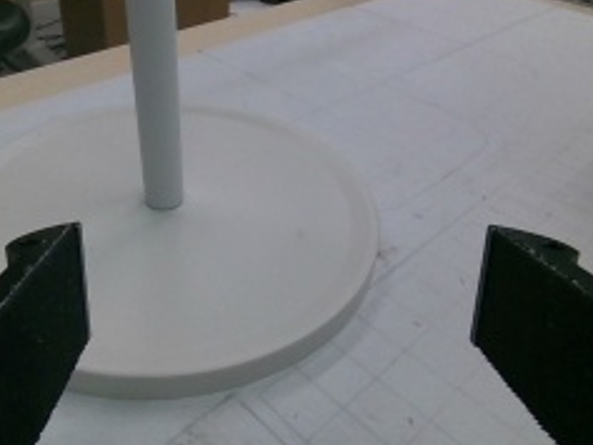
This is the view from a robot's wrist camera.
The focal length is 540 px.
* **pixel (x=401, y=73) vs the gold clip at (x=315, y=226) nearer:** Not found.
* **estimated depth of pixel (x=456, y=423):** 199 mm.
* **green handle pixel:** Not in frame.
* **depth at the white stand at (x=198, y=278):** 223 mm.
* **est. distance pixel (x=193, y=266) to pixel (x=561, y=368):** 165 mm.
